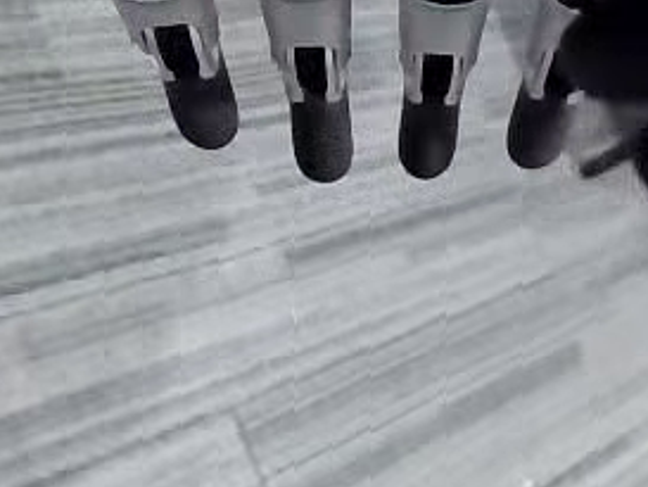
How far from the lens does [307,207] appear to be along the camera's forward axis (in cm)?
71.0

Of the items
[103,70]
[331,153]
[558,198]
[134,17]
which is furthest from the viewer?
[558,198]

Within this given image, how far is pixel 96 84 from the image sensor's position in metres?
0.659

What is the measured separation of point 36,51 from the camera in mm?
648

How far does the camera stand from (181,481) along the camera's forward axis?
0.599 metres

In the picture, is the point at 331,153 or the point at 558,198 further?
the point at 558,198

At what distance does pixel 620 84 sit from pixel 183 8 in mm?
92

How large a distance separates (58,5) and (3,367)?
0.302 meters

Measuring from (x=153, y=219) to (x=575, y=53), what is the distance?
1.870 feet

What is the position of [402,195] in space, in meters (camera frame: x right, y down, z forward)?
(0.083, -0.051, 0.759)

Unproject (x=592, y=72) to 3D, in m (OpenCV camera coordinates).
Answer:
(0.040, -0.026, 0.102)

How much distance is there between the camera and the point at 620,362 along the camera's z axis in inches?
32.32

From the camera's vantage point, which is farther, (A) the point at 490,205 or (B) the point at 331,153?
(A) the point at 490,205

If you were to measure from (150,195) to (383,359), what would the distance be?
0.842ft

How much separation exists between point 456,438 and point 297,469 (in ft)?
0.558

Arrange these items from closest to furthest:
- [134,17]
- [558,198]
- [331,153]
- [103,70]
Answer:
[134,17], [331,153], [103,70], [558,198]

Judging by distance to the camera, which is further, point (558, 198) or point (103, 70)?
point (558, 198)

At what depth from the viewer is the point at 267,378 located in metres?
0.648

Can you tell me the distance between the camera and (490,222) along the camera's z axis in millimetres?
799

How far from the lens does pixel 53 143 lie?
63.2cm

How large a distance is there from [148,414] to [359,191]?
289mm

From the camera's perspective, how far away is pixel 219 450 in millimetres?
617

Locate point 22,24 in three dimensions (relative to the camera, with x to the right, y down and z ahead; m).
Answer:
(-0.237, -0.176, 0.649)
